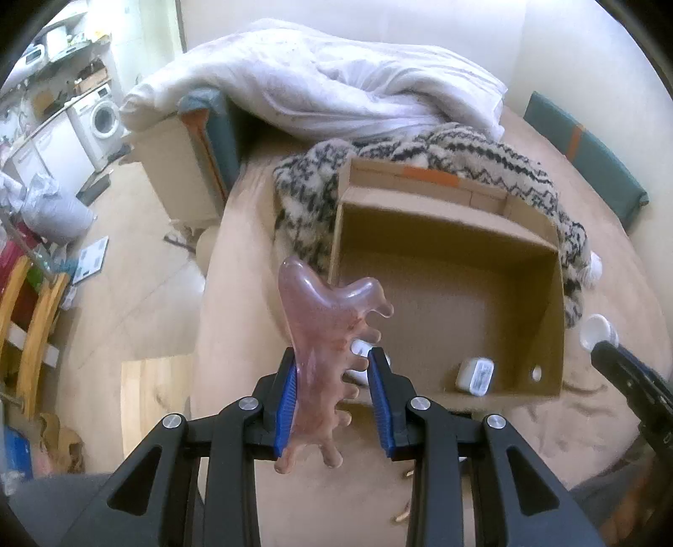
Less than 2 inches between the lens and the pink comb seen at [324, 337]?
[A] No [B] Yes
-> A
Less than 2 inches between the lens and the point at [424, 403]?
[A] No [B] Yes
-> A
Less than 25 inches between the lens and the point at [303, 204]?
[A] Yes [B] No
-> A
Less than 6 inches between the lens and the point at [489, 317]?
[A] Yes [B] No
-> B
Less than 5.9 inches between the lens and the point at [520, 209]?
[A] No [B] Yes
-> A
